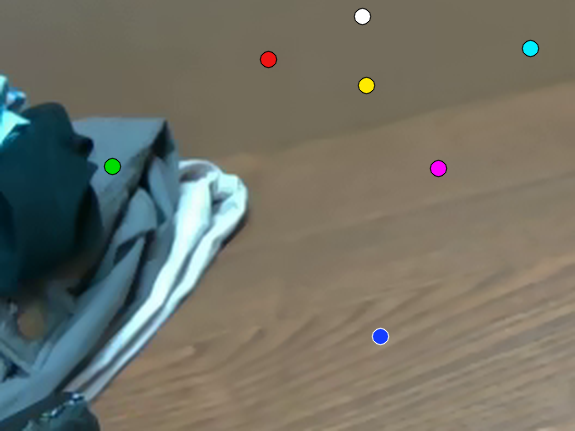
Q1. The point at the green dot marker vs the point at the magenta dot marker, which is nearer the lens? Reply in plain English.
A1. The point at the green dot marker is nearer.

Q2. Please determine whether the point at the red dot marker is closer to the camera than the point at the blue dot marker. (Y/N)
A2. N.

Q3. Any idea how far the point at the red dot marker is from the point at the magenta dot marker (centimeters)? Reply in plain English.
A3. I'd say 17.3 cm.

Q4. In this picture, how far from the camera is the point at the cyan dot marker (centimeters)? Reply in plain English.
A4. Maybe 58.9 cm.

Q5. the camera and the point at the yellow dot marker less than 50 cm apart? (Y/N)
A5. N.

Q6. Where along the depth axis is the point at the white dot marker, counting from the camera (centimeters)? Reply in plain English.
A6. It's 57.4 cm away.

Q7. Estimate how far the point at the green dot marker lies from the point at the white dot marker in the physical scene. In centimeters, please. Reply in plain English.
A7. It comes to 24.4 cm.

